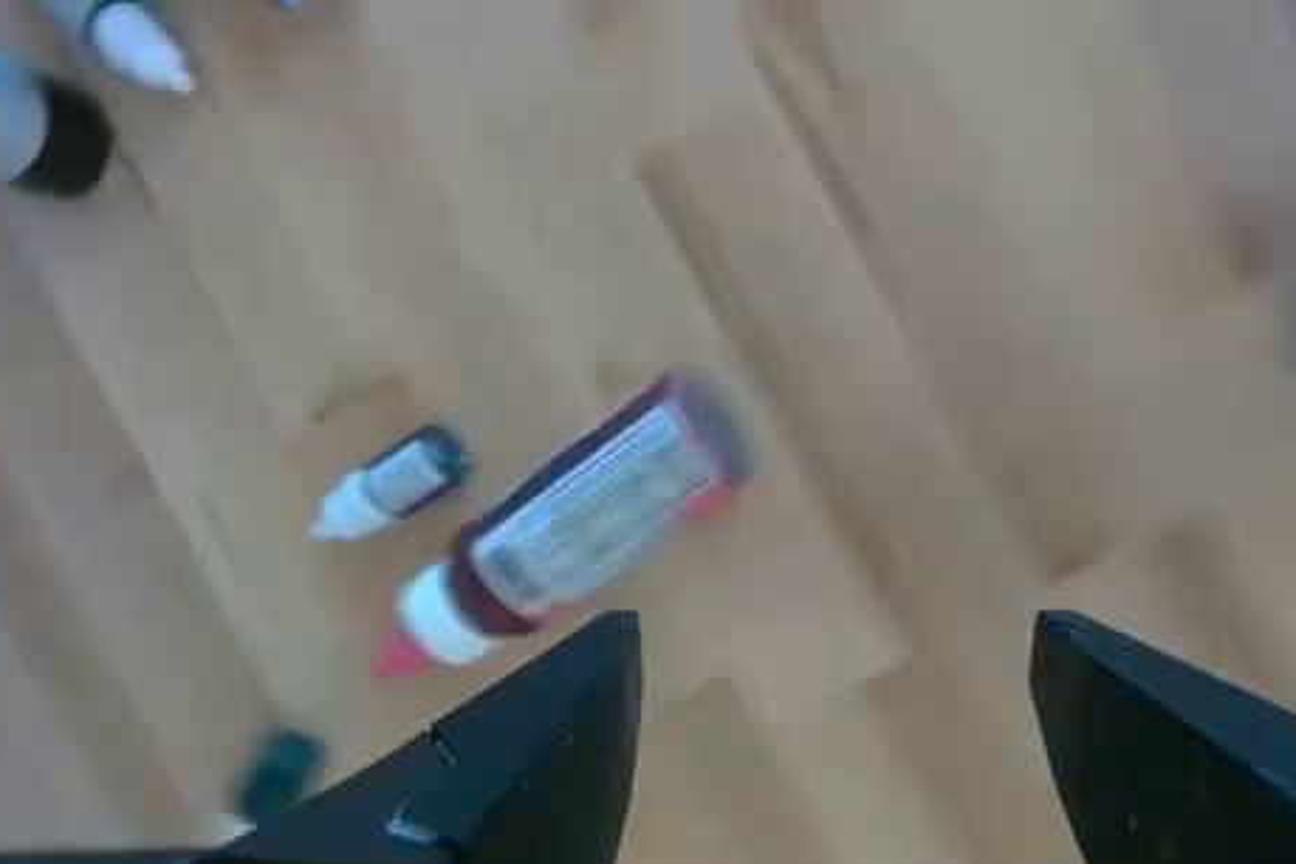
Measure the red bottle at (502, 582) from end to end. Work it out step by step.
Real span: about 13.2 cm
Endpoints: (378, 675), (727, 416)
Span in pixels = sqrt((727 - 378)^2 + (675 - 416)^2) = 435 px
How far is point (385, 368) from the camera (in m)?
0.268
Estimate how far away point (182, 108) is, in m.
0.271
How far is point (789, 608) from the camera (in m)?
0.256
